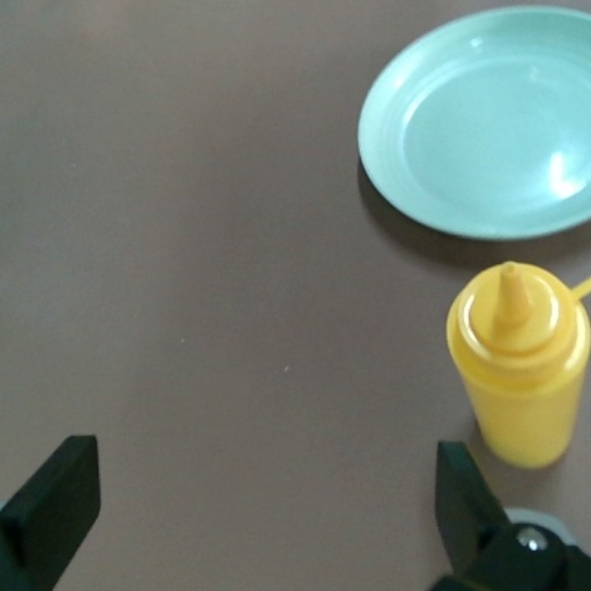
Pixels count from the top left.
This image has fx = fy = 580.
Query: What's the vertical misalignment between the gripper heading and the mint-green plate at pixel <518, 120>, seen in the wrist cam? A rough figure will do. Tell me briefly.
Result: Around 117 millimetres up, I think.
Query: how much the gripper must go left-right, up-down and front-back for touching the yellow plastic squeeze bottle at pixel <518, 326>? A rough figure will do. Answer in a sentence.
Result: It needs 76 millimetres to the right, 31 millimetres up and 21 millimetres forward.
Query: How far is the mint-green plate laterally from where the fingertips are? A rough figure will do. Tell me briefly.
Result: Approximately 157 millimetres to the right.
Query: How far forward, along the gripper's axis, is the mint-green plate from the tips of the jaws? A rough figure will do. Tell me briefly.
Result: 249 millimetres forward.
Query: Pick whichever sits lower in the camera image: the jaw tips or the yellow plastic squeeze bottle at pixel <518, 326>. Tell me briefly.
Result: The jaw tips are lower in the camera image.
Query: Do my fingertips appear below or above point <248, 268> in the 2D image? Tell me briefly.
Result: In the 2D image, the fingertips are below point <248, 268>.
